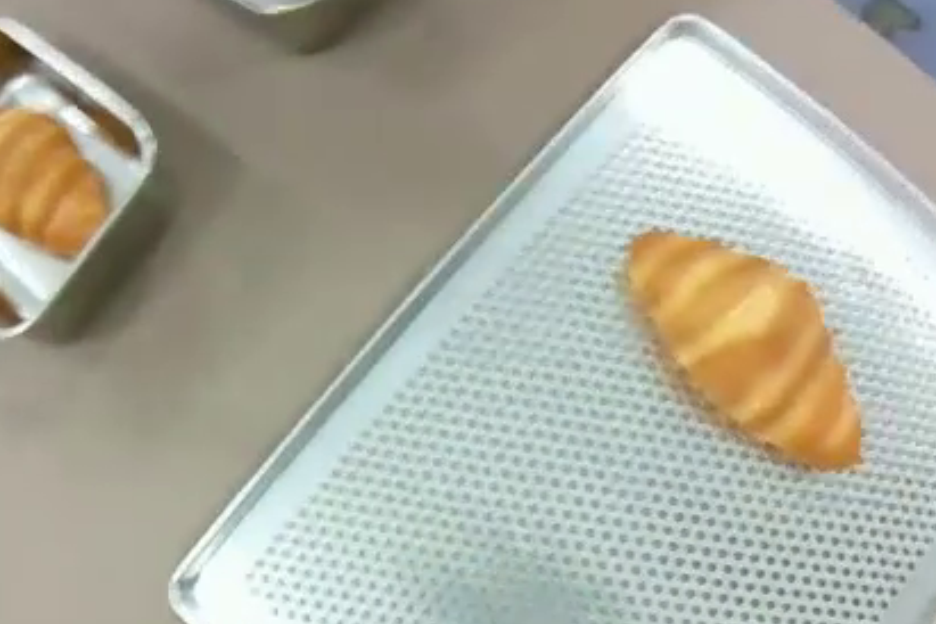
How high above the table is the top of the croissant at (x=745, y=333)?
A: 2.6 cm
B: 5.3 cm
B: 5.3 cm

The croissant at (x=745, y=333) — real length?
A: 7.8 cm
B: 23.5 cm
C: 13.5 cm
C: 13.5 cm

